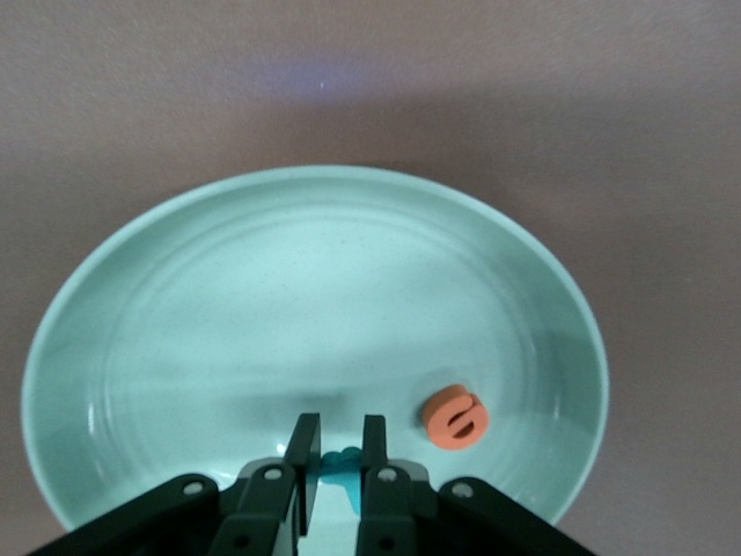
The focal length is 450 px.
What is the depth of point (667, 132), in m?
0.15
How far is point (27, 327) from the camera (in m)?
0.16
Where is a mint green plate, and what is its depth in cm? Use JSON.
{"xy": [340, 292], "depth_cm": 15.9}
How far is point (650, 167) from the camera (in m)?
0.16
